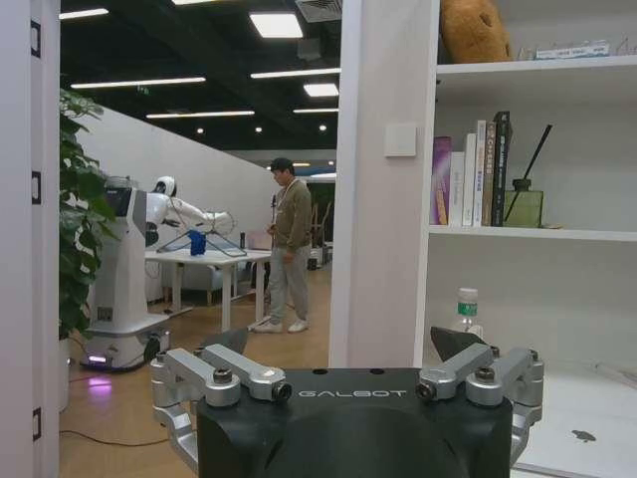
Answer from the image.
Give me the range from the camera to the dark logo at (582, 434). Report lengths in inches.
25.0
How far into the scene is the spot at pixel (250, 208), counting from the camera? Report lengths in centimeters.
645.2
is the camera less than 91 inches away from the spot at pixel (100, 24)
Nope.
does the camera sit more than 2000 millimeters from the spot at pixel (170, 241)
Yep.
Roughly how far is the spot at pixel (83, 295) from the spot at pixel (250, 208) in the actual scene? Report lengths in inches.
174.1
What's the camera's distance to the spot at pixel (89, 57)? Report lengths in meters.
6.378
